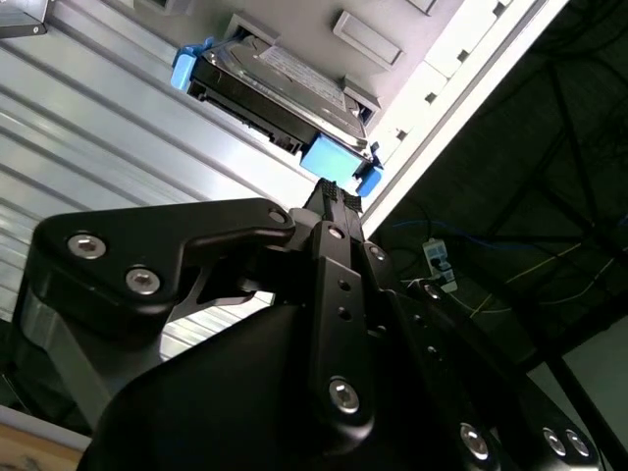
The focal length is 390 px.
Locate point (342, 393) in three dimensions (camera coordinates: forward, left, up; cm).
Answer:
(6.5, -0.5, -2.7)

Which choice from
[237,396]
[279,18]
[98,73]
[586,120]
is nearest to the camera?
[237,396]

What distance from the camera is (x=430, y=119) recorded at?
0.343 m

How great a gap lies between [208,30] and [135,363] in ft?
1.004

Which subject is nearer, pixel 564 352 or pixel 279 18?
pixel 279 18

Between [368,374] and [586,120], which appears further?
[586,120]

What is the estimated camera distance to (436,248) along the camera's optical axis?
133.8 centimetres

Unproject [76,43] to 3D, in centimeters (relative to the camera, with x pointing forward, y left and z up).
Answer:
(31.9, 19.7, 15.8)

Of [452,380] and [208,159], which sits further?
[208,159]

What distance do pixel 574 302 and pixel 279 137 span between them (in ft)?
5.270

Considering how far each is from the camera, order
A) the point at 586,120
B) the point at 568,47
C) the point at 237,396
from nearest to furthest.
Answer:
1. the point at 237,396
2. the point at 568,47
3. the point at 586,120

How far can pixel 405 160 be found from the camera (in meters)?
0.363

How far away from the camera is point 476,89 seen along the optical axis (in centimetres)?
32.7

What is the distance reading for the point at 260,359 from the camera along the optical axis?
73 millimetres

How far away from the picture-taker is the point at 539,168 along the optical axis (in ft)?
3.867

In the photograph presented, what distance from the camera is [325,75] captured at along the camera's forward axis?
1.040 ft

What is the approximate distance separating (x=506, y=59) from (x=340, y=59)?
0.137m

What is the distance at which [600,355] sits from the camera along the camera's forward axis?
1.192 metres

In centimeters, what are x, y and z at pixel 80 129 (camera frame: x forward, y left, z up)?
(35.6, 21.4, 9.7)

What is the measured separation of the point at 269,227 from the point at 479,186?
1.257m

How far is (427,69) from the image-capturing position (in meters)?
0.321

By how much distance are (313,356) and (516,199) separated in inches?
53.14

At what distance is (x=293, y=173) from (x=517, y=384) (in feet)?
0.996
